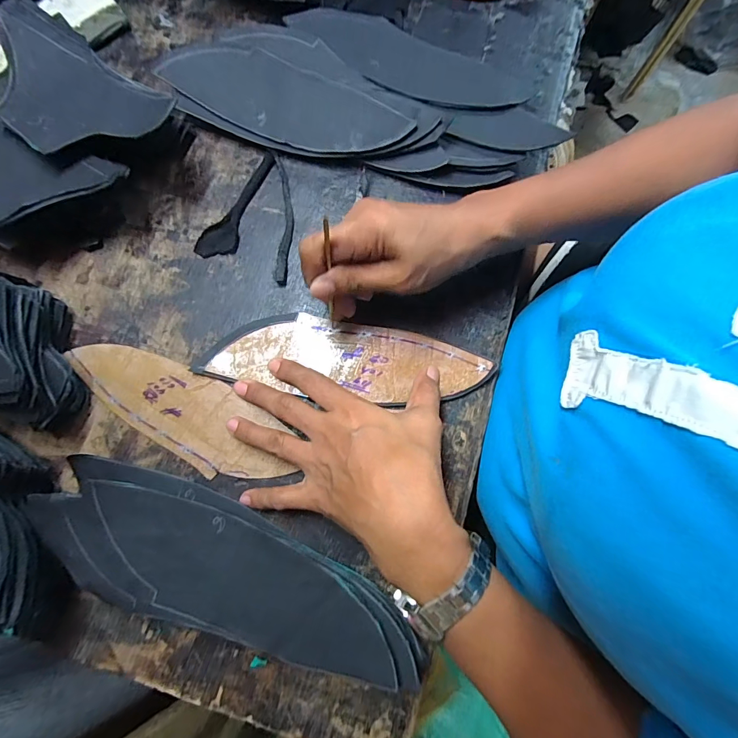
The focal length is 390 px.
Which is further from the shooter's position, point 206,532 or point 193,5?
point 193,5

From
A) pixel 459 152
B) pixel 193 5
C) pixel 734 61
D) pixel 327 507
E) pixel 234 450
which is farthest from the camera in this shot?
pixel 734 61

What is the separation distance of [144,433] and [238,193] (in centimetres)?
21.6

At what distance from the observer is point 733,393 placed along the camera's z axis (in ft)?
0.49

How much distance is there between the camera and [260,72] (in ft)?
1.09

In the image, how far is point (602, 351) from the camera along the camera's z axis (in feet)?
0.66

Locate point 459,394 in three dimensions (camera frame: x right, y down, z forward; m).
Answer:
(0.069, 0.020, 0.296)

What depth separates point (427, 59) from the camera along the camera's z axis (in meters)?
0.35

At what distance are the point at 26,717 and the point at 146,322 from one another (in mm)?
355

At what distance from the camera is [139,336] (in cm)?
31.6

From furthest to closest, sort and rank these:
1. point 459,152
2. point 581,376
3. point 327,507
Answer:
1. point 459,152
2. point 327,507
3. point 581,376

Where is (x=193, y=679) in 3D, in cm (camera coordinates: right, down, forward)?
(-11.9, 21.2, 26.4)

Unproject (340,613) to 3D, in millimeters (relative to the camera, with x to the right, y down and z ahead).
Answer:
(-18, 151, 240)

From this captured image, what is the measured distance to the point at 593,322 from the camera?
207 mm

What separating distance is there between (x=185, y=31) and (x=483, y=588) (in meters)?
0.53

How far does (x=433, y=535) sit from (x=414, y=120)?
30.9cm

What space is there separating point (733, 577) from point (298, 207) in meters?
0.35

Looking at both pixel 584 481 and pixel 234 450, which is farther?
pixel 234 450

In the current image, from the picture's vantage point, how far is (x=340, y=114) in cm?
33.0

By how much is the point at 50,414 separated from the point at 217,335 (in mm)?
122

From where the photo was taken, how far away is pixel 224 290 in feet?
1.06

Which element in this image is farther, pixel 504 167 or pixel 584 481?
pixel 504 167

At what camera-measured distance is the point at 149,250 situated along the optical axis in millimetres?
331
